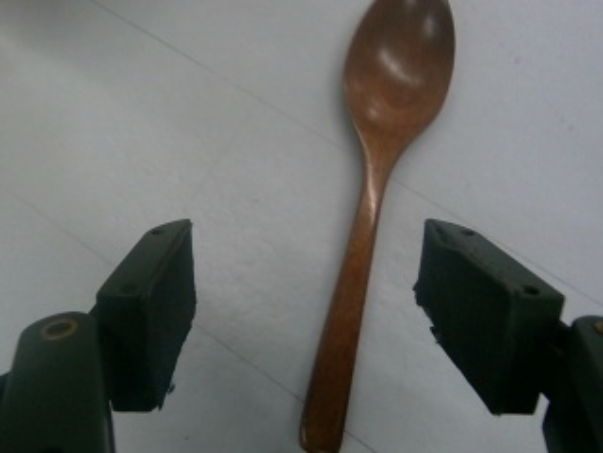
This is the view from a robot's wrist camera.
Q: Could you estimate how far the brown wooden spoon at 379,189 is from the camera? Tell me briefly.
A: That's 0.161 m.
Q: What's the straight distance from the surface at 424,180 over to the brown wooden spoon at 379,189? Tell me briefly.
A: Straight line: 0.022 m.
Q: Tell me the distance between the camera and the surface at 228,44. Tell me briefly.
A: Maybe 0.177 m.
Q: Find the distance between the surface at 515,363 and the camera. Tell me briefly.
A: 0.072 m, roughly.
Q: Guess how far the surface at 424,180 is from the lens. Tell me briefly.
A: Approximately 0.171 m.
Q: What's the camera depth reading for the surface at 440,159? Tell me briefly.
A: That's 0.172 m.
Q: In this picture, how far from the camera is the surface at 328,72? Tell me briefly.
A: That's 0.176 m.
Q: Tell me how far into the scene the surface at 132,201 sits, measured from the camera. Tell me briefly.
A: That's 0.169 m.
